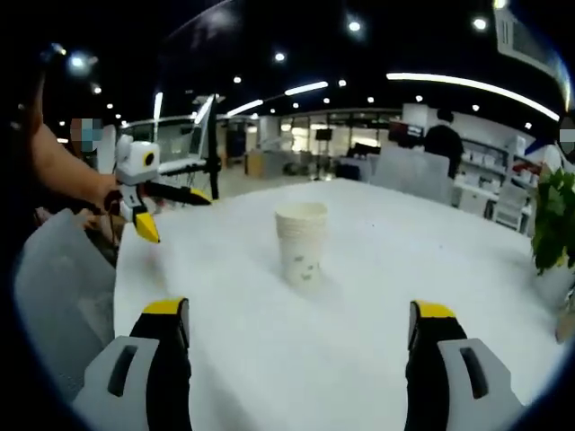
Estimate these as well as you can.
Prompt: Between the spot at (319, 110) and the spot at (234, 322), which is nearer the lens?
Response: the spot at (234, 322)

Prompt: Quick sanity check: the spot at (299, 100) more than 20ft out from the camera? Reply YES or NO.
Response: NO

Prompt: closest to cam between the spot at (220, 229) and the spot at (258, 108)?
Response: the spot at (220, 229)

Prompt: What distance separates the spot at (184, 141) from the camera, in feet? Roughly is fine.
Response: ~16ft

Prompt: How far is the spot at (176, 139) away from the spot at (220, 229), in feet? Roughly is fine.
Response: ~20ft

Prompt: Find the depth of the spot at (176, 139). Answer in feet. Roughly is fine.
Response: ~16ft

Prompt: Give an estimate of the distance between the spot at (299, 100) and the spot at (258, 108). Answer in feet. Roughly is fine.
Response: ~4ft

